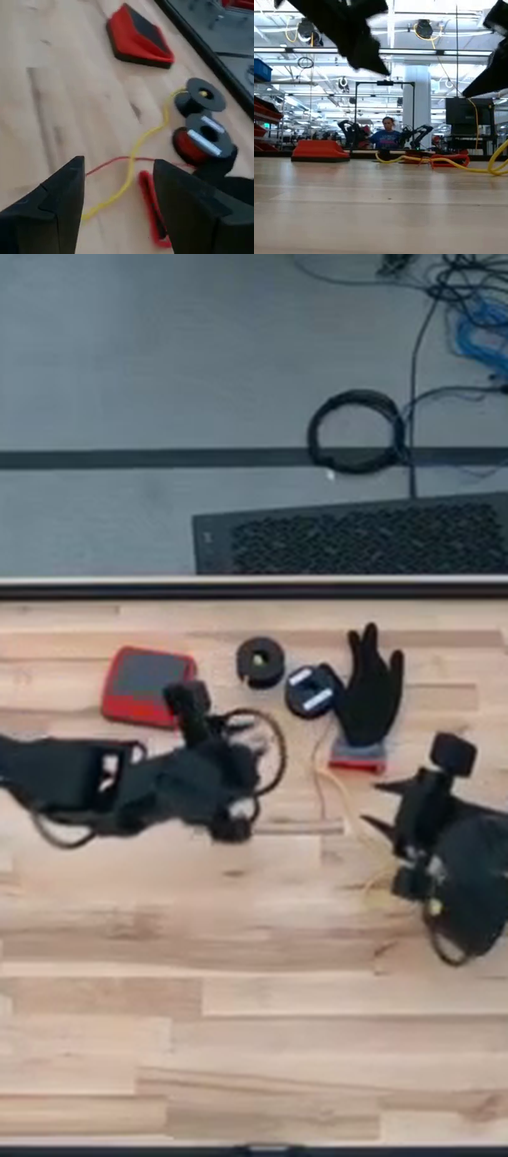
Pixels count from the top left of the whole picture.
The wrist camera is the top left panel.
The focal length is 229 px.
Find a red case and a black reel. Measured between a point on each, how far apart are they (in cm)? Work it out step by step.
Red case: pixel (139, 37), depth ≈ 35.9 cm
Black reel: pixel (200, 95), depth ≈ 33.3 cm
Gap in the image plane ≈ 12.9 cm
Depth gap = 35.9 - 33.3 = 2.6 cm
Distance = √(gap in the image plane² + depth gap²) = √(12.9² + 2.6²) = 13.2 cm
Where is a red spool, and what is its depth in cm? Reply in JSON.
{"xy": [197, 141], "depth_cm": 27.1}
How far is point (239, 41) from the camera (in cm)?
273.0
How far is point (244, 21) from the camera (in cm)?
319.6
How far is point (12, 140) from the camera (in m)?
0.237
